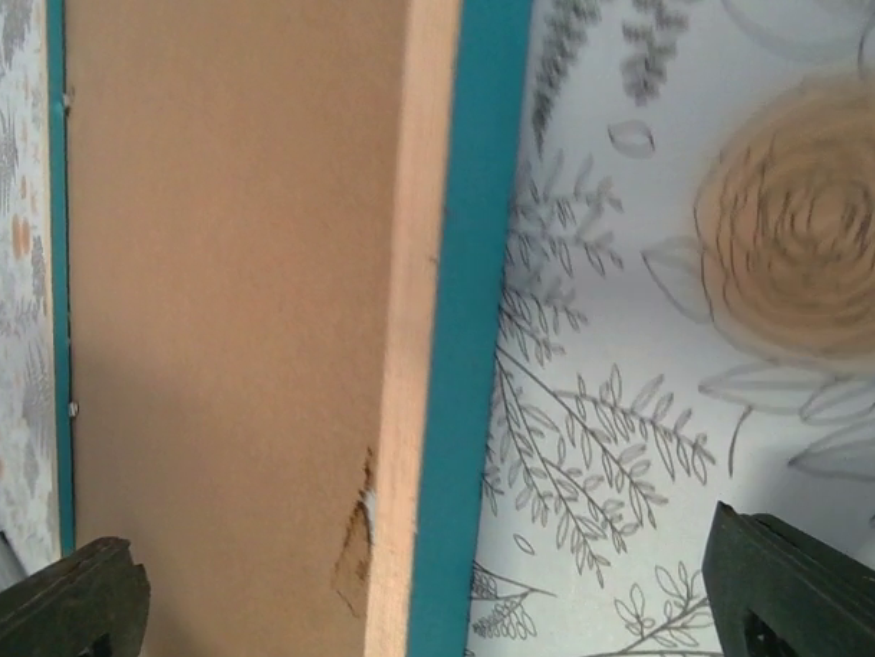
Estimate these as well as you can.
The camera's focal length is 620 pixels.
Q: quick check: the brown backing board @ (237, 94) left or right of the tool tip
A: left
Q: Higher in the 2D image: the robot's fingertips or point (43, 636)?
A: the robot's fingertips
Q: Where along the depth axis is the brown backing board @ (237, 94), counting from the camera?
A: 20.6 centimetres
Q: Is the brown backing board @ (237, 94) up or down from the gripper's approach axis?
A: up
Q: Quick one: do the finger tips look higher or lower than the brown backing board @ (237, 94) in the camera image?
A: lower
